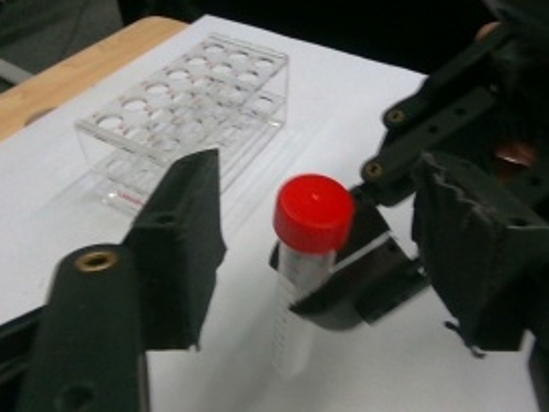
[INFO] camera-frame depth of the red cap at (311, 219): 11 cm
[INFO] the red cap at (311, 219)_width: 2 cm
